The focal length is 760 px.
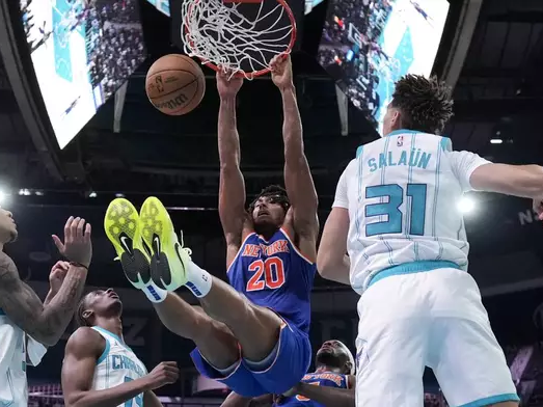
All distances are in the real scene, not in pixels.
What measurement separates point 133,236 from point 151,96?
6.82 feet

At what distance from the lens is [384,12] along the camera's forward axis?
7513 mm

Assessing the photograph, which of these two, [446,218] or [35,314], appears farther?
[35,314]

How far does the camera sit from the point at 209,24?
535 cm

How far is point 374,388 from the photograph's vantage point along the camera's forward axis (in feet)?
8.16

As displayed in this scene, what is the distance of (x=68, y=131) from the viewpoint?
8424mm

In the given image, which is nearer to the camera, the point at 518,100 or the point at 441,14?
the point at 441,14

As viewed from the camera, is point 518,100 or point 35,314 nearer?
point 35,314

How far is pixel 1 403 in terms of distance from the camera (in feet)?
10.8

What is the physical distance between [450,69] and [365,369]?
517 centimetres

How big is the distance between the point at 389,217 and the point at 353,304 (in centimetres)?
1024

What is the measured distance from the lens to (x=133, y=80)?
1195 centimetres

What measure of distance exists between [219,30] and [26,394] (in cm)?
292

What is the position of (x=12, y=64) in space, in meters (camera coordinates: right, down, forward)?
(-2.47, -1.32, 7.17)

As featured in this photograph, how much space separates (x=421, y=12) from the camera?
718cm

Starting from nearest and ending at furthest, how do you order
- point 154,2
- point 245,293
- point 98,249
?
1. point 245,293
2. point 154,2
3. point 98,249

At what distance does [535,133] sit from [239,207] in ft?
26.4

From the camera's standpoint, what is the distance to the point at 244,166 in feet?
40.5

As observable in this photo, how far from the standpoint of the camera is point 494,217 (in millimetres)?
12403

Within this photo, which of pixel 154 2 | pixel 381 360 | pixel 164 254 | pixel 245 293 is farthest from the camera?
pixel 154 2

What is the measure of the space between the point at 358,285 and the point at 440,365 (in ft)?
1.48

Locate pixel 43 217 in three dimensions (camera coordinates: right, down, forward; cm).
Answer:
(-382, 23, 1259)

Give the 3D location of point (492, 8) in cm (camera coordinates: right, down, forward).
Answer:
(264, -232, 911)
